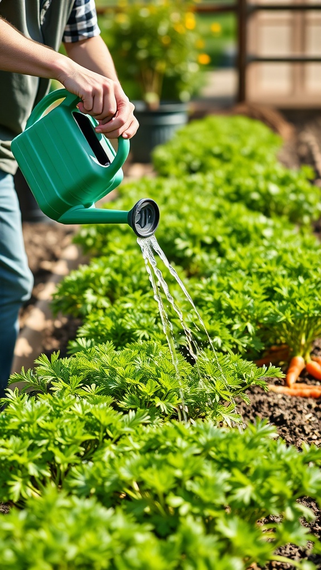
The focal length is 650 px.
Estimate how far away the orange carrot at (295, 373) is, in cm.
276.0
